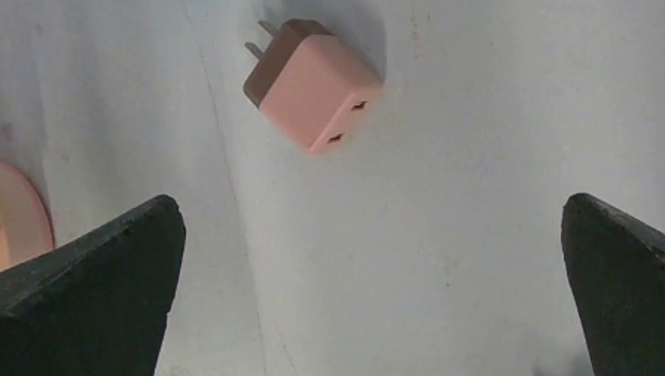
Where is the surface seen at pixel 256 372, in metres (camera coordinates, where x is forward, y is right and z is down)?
(0.331, -0.037, 0.091)

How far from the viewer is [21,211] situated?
0.384m

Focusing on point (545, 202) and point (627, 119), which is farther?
point (545, 202)

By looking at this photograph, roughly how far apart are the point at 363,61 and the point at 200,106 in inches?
3.78

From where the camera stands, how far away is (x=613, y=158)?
0.740ft

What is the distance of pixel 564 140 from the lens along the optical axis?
234 millimetres

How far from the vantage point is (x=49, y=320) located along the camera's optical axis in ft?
0.311

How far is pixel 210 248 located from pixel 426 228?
4.76 inches

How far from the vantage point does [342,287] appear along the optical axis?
297 millimetres

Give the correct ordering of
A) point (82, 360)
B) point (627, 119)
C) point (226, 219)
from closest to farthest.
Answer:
point (82, 360)
point (627, 119)
point (226, 219)

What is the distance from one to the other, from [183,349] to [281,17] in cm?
18.5

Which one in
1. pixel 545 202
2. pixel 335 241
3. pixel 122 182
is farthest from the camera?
pixel 122 182

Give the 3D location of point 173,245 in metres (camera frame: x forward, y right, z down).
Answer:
(0.147, -0.035, 0.013)

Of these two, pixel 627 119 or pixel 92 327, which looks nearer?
pixel 92 327

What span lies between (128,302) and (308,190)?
0.583 ft

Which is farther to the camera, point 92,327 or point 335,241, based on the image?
point 335,241

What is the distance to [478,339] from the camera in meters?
0.266

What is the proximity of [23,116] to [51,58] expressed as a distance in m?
0.046

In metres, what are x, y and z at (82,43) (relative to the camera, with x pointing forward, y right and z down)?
(0.363, -0.140, -0.082)

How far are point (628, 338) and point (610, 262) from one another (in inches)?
0.55

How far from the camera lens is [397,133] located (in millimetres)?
269

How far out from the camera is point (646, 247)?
10.3 centimetres

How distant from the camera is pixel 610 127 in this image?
224 mm
